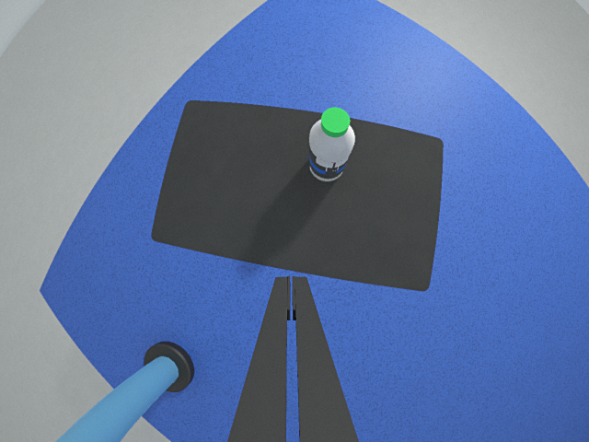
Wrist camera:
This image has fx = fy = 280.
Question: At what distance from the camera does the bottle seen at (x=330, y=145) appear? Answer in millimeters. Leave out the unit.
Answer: 304

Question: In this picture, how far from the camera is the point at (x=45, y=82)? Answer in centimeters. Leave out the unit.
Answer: 159.0

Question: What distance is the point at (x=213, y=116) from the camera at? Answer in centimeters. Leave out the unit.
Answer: 45.1

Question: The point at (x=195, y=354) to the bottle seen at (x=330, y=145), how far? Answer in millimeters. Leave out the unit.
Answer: 380

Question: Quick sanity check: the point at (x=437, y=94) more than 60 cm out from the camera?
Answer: no

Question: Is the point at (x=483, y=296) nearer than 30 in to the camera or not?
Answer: yes

